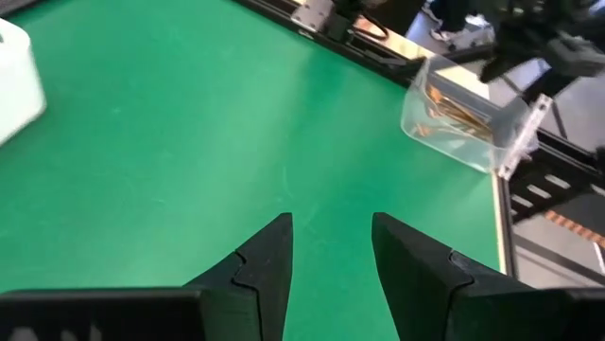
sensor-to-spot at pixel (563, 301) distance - 3.7 centimeters
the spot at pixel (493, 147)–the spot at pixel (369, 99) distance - 22.0 centimeters
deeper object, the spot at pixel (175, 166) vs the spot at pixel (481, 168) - the spot at pixel (481, 168)
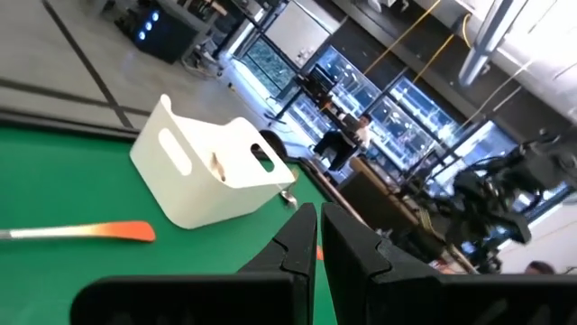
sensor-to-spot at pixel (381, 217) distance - 194.1 centimeters
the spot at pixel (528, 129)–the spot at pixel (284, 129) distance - 342.9 centimeters
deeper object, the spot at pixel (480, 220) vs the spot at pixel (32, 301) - the spot at pixel (480, 220)
